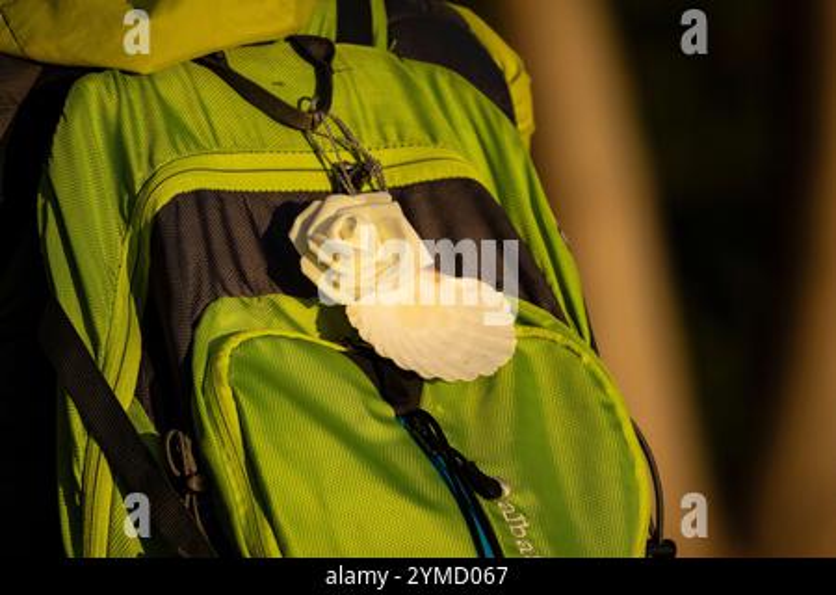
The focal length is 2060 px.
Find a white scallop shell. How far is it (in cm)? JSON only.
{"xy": [441, 330], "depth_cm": 117.8}
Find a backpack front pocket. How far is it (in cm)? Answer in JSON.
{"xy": [385, 475], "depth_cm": 112.3}
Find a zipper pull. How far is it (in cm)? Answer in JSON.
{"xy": [450, 454], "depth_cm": 113.6}
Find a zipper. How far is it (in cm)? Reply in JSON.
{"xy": [457, 478], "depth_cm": 113.0}
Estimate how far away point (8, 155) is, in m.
1.225
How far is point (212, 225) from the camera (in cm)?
118.4
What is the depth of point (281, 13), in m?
1.268
